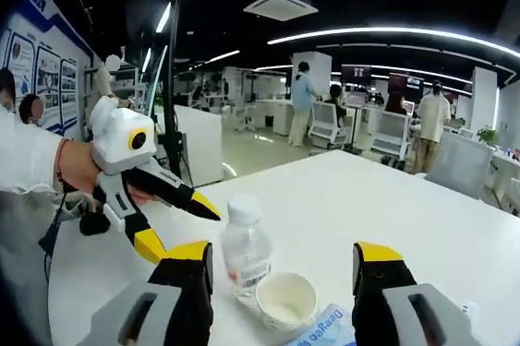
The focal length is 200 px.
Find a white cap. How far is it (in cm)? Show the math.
Pixel: (244, 208)
Edge pixels: (228, 210), (260, 210)
Size in the image = 260 - 228 = 32 px
True size ~ 3.1 cm
Distance from the camera = focal length * true size / size in the image = 200 * 3.1 / 32 = 19.4 cm
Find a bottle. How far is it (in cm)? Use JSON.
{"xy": [246, 245], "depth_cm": 18.3}
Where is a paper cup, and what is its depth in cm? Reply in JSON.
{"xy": [284, 294], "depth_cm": 17.6}
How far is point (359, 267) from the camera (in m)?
0.08
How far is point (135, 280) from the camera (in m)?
0.21
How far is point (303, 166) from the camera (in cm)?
74.3
